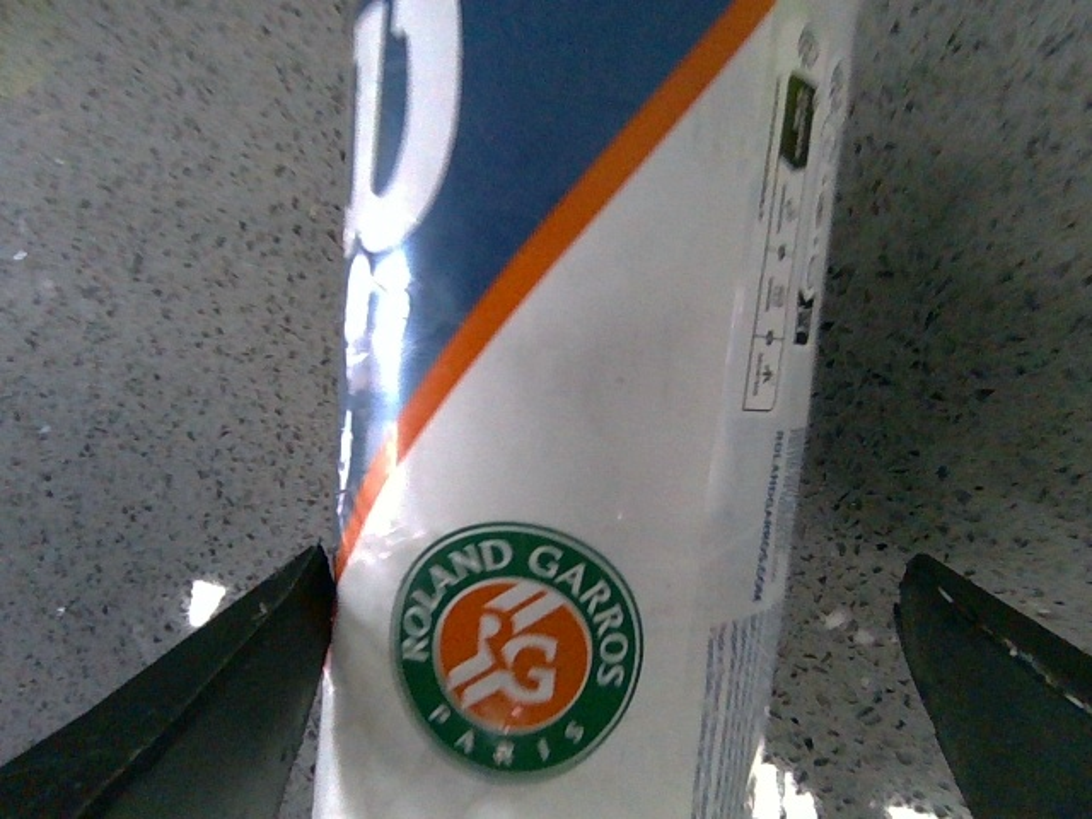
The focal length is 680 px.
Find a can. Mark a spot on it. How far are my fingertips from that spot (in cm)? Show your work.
Where the fingertips would meet: at (600, 570), depth ≈ 10.0 cm
Can: at (580, 342), depth ≈ 7.6 cm
Forward = object depth − fingertip depth = 7.6 − 10.0 = -2.4 cm
Right of the fingertips ≈ -0.4 cm
Down from the fingertips ≈ -3.1 cm
Total distance = √(forward² + right² + down²) = √((-2.4)² + (-0.4)² + (-3.1)²) = 3.9 cm
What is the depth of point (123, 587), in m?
0.20
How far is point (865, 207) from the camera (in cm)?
13.1
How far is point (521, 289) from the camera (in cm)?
7.5
